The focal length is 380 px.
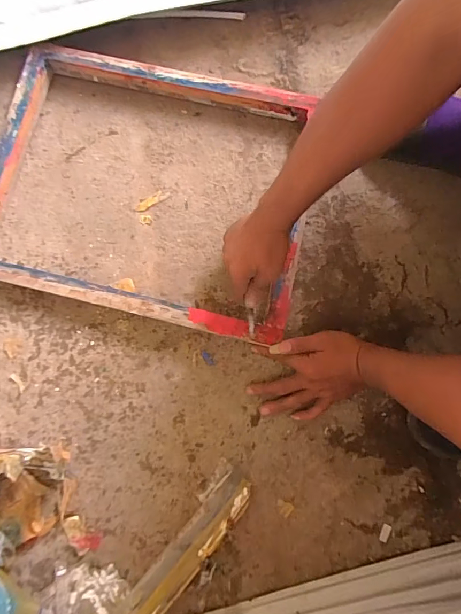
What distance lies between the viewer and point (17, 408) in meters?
0.55

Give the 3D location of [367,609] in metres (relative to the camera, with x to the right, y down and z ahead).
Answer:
(0.158, 0.350, 0.484)

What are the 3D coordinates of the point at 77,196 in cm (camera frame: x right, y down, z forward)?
(-25.1, -18.2, 59.3)

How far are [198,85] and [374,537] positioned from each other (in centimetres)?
70.8

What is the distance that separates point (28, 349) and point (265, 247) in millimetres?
384

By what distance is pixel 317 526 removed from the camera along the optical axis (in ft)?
1.79

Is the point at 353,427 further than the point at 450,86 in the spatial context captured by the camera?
Yes

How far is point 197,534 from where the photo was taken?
1.701 feet

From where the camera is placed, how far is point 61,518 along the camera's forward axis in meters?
0.53

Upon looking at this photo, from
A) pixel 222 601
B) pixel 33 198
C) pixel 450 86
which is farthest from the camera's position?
pixel 33 198

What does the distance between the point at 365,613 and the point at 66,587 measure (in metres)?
0.37

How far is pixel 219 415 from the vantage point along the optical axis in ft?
1.84

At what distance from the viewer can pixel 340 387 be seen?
54.4 centimetres

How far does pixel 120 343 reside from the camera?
57.0 centimetres

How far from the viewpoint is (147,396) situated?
1.844ft

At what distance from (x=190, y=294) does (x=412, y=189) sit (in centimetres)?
38.5

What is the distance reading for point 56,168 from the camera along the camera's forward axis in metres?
0.60

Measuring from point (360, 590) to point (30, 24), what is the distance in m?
0.94

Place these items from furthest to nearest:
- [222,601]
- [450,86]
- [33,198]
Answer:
[33,198] → [222,601] → [450,86]

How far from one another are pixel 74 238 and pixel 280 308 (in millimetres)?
340

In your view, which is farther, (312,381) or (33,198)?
(33,198)

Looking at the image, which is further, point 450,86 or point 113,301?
point 113,301

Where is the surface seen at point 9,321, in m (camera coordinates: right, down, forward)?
(-0.337, 0.020, 0.568)
